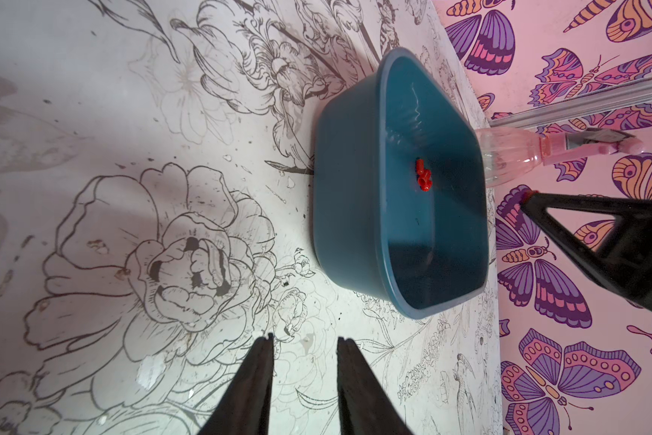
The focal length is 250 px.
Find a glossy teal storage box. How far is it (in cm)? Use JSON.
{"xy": [402, 243], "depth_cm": 27.3}
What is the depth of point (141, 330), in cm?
11.2
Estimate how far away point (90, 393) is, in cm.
9.9
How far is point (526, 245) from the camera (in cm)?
63.5
